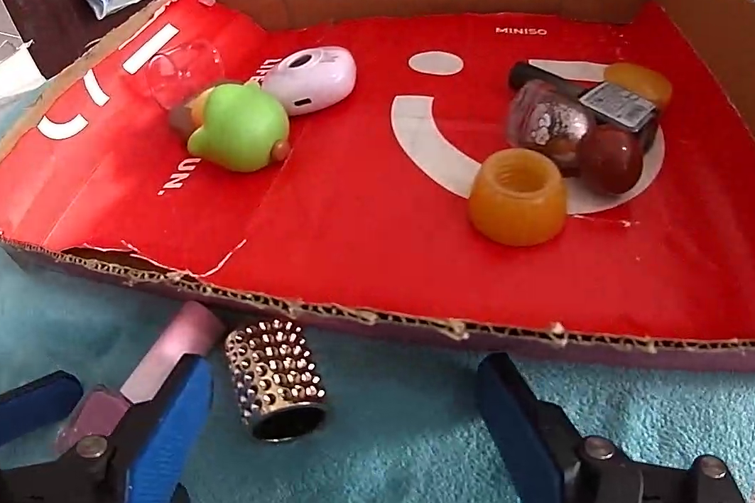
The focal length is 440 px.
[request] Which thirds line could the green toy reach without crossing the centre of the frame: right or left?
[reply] left
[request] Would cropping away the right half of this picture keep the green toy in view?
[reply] yes
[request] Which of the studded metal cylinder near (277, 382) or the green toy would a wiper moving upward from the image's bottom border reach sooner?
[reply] the studded metal cylinder
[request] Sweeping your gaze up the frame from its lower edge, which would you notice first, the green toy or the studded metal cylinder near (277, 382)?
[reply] the studded metal cylinder
